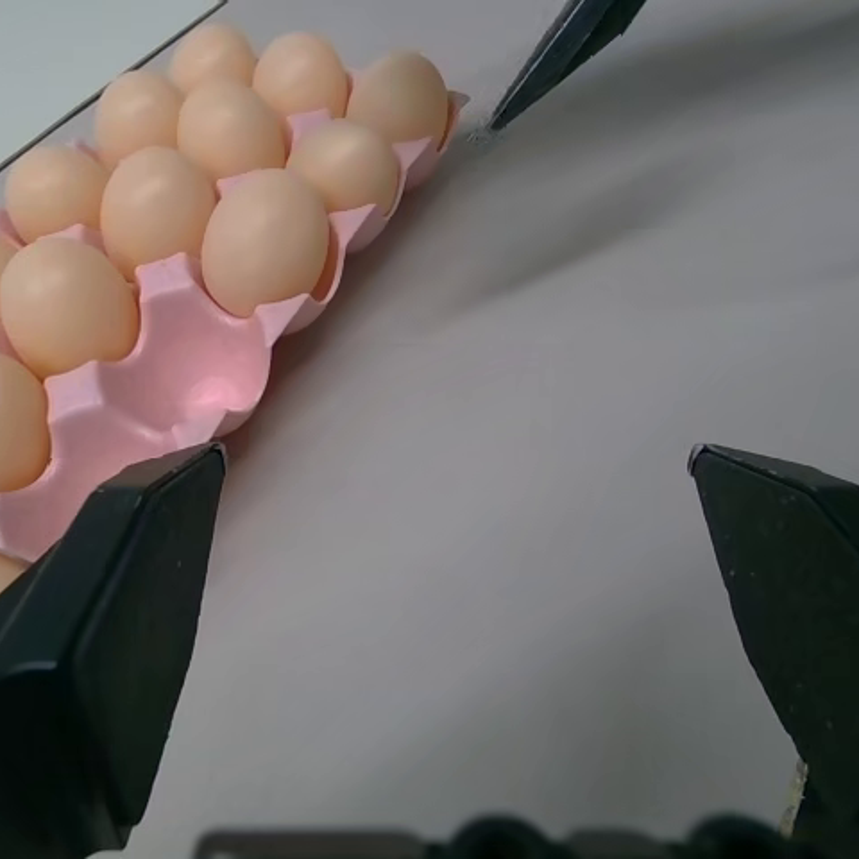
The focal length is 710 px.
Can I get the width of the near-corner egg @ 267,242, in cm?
About 4 cm, judging by the image.
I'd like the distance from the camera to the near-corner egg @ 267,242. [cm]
Estimated at 21 cm.
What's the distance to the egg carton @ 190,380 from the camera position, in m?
0.21 m, roughly.
